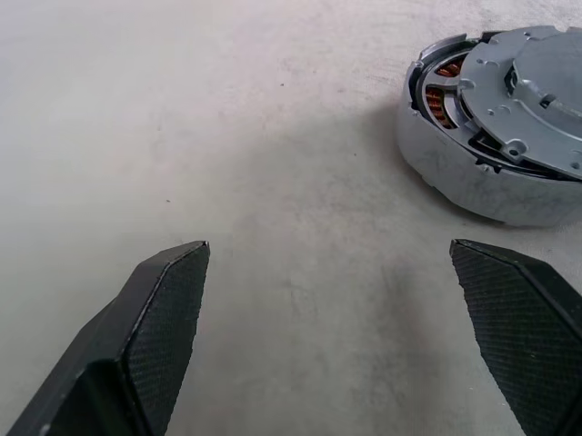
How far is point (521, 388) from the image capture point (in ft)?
0.23

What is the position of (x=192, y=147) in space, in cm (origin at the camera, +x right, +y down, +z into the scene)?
(-4.1, -3.0, 15.0)

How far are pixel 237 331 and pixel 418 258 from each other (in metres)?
0.06

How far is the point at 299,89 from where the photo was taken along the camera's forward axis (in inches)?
6.64

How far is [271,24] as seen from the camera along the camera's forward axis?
0.21 m

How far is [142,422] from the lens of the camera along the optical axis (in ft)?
0.20

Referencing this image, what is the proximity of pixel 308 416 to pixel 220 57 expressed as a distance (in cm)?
17.5

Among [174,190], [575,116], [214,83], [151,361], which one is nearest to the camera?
[151,361]

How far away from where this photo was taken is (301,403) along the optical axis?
0.09m

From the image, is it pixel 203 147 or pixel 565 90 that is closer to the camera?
pixel 565 90

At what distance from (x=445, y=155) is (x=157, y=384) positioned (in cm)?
10.0

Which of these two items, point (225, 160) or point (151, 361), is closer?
point (151, 361)

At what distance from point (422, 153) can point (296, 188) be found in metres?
0.04

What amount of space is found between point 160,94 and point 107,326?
0.475ft

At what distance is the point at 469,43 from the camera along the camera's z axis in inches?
5.51

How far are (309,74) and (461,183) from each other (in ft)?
0.32

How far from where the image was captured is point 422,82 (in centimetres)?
13.0

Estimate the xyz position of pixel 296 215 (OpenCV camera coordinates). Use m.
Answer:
(0.002, -0.001, 0.127)

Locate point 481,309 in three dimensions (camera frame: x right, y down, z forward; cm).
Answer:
(4.7, 2.2, 8.7)

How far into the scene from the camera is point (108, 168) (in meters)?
0.15

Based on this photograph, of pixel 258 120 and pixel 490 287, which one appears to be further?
pixel 258 120

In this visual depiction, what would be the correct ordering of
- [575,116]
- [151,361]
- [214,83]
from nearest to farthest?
1. [151,361]
2. [575,116]
3. [214,83]

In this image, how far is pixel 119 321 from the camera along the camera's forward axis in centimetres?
6.1
